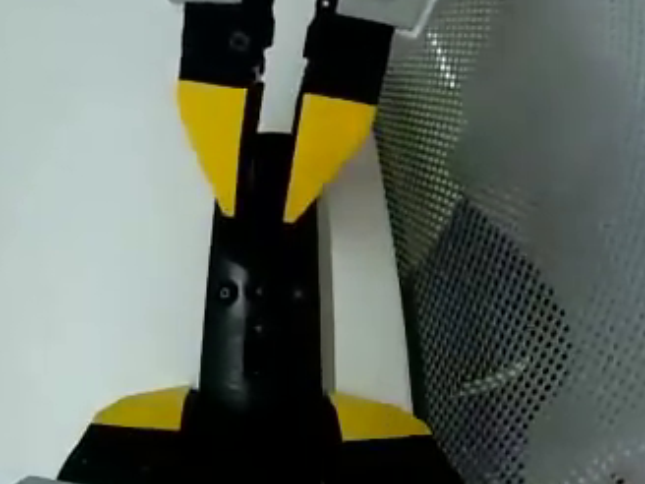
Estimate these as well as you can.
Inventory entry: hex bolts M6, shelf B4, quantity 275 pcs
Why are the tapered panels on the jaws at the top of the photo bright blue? Those panels are yellow, not blue.
Camera-to-point <58, 22> range? (Unit: m) Tell me briefly. 0.204 meters, roughly.
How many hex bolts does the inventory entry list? 275 pcs
What is the distance between the camera and the spot at <258, 349>? (Unit: m) Tell me briefly. About 0.120 meters.
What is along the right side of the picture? It is a grey mesh surface full of small holes, like the side of a mesh bin or basket.
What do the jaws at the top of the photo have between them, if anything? They are on either side of the end of a long, dark object, though it isn't clear whether they are gripping it.
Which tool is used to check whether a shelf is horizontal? A spirit level
